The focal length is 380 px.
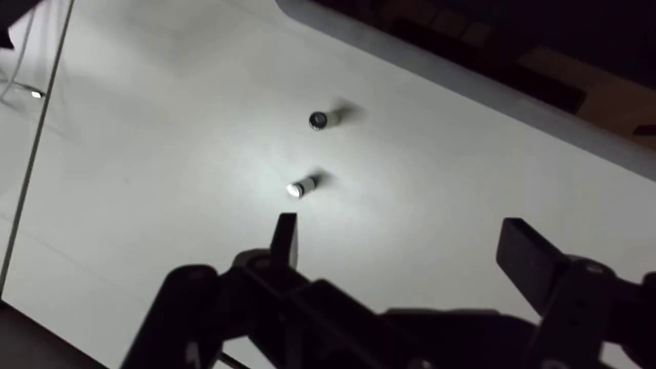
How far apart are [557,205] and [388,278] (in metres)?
0.253

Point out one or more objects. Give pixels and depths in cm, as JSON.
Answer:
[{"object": "dark-ended bottle", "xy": [324, 120], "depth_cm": 50.0}, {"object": "white-capped bottle", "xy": [304, 185], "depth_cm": 56.1}]

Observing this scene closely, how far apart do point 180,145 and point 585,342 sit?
0.639m

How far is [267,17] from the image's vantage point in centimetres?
56.1

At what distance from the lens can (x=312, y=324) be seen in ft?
0.285

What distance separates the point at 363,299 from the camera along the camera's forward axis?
585 mm

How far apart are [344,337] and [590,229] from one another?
541 mm

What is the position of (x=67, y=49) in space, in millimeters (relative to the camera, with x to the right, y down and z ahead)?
(-453, -237, 651)

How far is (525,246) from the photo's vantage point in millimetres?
140

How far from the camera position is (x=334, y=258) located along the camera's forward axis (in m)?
0.586

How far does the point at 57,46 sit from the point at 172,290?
0.754 metres

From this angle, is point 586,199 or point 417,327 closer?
point 417,327

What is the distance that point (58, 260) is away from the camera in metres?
0.741

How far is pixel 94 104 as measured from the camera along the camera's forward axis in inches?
25.91

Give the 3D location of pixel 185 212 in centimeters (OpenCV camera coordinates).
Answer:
(-24.9, 4.6, 64.6)

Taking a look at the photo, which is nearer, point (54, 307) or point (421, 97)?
point (421, 97)

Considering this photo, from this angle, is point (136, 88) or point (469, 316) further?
point (136, 88)

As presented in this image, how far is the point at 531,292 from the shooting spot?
0.446 ft
